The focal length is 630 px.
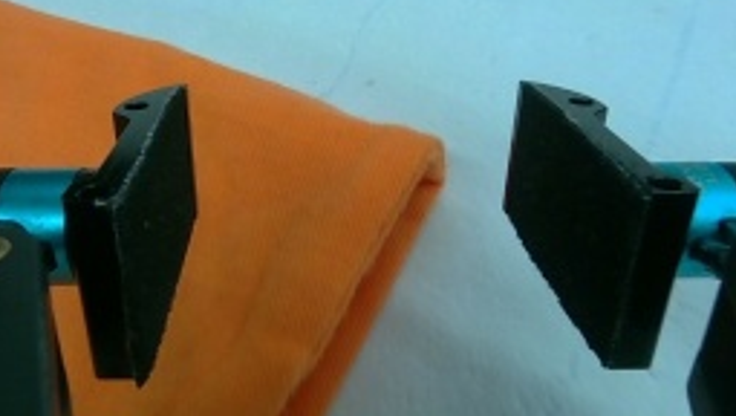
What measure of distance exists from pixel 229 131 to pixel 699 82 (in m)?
0.11

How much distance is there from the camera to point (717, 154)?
137 mm

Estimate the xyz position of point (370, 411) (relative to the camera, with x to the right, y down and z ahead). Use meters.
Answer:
(0.000, 0.040, 0.127)

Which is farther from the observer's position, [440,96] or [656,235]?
[440,96]

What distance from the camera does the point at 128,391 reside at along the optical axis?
0.13 m

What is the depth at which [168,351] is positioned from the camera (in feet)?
0.44

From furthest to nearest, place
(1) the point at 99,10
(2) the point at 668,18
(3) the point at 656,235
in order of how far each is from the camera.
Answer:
(1) the point at 99,10, (2) the point at 668,18, (3) the point at 656,235

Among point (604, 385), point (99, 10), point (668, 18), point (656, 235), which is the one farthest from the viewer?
point (99, 10)

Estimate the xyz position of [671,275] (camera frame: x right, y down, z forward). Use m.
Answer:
(0.037, 0.008, 0.083)

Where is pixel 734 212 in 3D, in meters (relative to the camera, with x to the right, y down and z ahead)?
(0.046, 0.000, 0.085)

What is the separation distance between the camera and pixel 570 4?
15.7 cm

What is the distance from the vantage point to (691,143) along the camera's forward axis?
0.456 feet

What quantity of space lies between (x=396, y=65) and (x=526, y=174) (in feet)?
0.20

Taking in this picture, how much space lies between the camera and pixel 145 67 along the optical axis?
0.539ft

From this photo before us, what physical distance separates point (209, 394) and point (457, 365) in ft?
0.17

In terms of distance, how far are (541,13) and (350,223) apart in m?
0.07

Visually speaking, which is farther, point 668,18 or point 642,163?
point 668,18

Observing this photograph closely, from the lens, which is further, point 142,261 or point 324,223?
point 324,223

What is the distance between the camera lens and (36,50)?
0.17m

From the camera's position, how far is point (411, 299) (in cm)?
13.5

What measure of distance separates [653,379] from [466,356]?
0.03 m

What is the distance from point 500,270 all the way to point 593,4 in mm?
71

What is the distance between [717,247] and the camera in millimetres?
84
